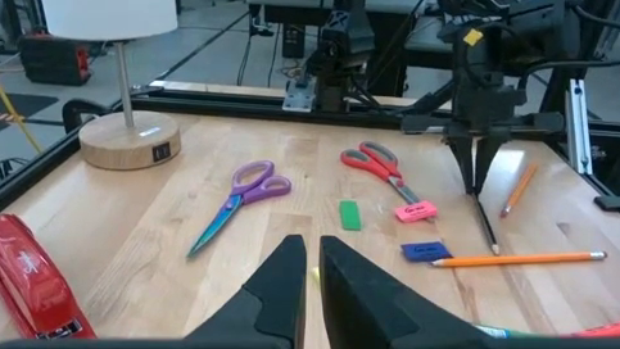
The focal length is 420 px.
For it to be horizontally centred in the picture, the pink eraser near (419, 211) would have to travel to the left.
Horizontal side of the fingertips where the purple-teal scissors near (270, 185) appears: left
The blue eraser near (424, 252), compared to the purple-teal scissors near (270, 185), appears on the right side in the image.
